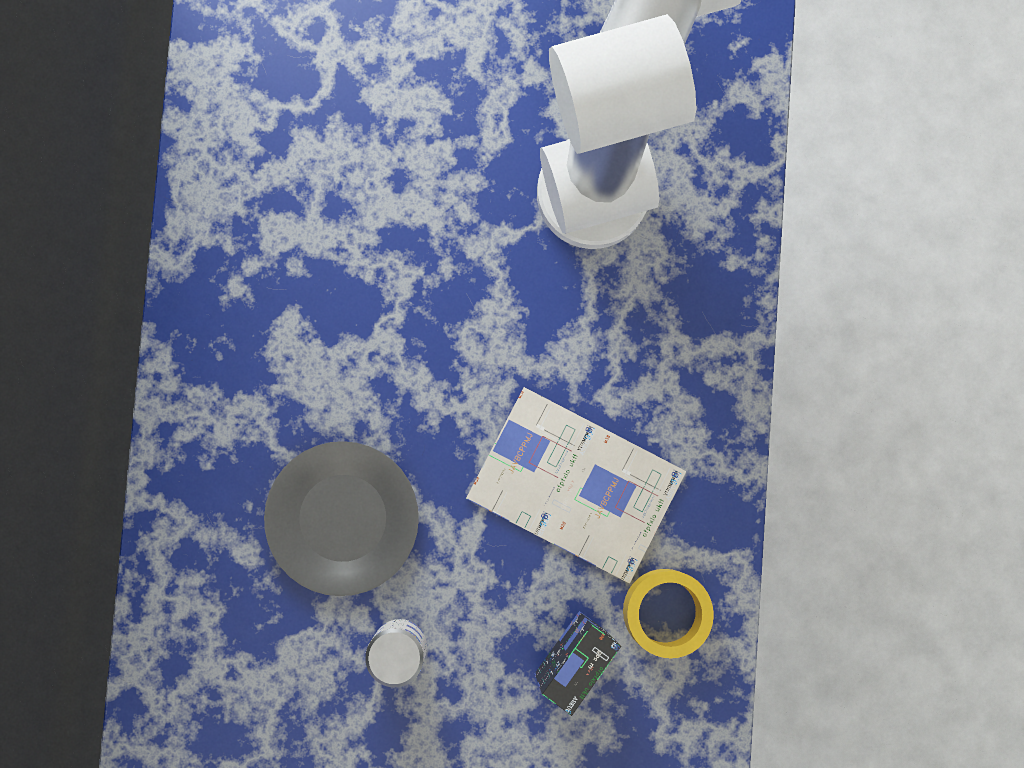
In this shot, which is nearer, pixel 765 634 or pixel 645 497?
pixel 645 497

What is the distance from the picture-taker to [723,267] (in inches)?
68.02

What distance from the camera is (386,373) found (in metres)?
1.705

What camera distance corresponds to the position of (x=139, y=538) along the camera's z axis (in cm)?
168.0

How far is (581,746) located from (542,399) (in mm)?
425

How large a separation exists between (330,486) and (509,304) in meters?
0.315

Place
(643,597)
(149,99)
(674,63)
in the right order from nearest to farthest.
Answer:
(674,63) < (643,597) < (149,99)

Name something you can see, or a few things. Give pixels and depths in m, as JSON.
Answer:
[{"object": "can", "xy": [396, 653], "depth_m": 1.558}]

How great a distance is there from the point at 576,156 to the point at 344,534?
1.789 feet

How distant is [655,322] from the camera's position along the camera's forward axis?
172.0 cm

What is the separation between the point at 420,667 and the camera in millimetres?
1560

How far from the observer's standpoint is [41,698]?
1.576 metres

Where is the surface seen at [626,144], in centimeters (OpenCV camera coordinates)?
(11.5, -24.2, 139.0)

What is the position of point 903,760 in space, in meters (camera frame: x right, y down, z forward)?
(0.660, 0.635, 2.325)

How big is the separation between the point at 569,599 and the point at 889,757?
0.926m

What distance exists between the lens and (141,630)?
5.484ft

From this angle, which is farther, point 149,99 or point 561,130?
point 149,99

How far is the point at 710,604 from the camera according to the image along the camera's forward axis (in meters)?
1.646
